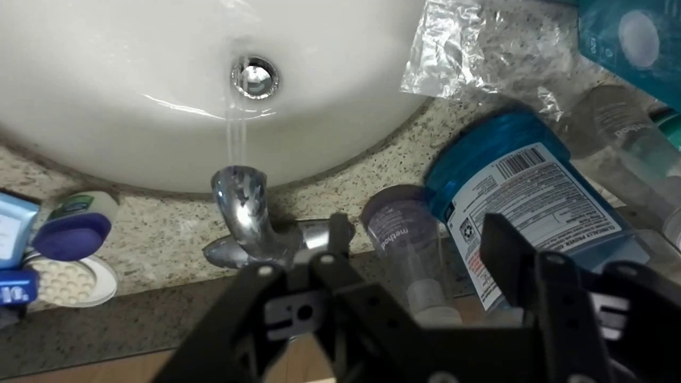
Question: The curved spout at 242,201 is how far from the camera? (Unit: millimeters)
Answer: 292 millimeters

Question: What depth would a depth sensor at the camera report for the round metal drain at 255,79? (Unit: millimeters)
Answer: 427 millimeters

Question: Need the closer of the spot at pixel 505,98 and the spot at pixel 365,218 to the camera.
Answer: the spot at pixel 505,98

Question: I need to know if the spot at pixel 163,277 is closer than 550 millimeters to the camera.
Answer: yep

